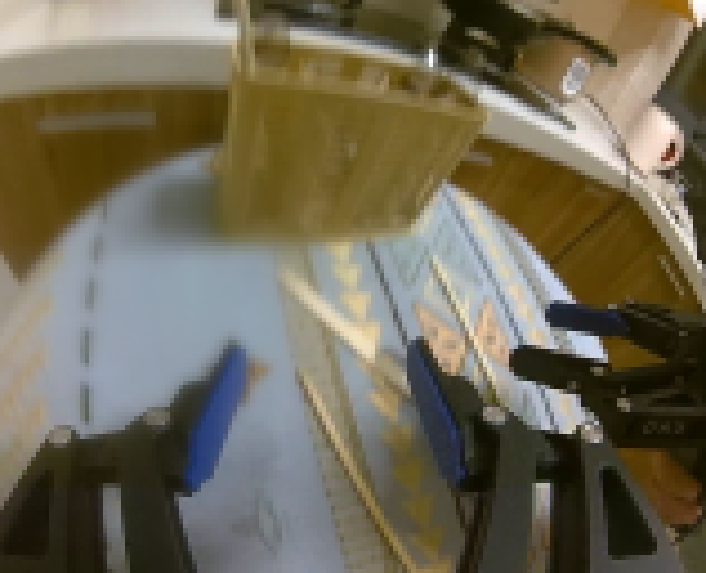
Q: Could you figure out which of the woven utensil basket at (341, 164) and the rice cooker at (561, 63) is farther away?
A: The rice cooker.
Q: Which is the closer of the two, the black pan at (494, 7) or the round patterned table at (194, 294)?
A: The round patterned table.
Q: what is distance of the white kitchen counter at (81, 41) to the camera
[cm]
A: 17.9 centimeters.
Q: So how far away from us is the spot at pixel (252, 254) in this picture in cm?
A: 26.6 centimeters.
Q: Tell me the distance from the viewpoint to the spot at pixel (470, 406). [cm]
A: 9.0 centimeters.
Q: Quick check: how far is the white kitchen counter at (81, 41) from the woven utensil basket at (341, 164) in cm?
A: 27.6 centimeters.
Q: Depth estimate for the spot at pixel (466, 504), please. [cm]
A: 21.1 centimeters.
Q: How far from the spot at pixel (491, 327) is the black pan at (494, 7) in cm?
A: 60.7 centimeters.
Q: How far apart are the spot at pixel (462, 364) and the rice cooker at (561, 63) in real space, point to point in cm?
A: 97.1 centimeters.
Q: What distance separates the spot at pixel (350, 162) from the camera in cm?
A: 22.6 centimeters.
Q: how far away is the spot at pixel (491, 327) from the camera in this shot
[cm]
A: 31.0 centimeters.
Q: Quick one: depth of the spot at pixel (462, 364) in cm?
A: 27.6 centimeters.
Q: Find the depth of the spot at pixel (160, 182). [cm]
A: 27.1 centimeters.
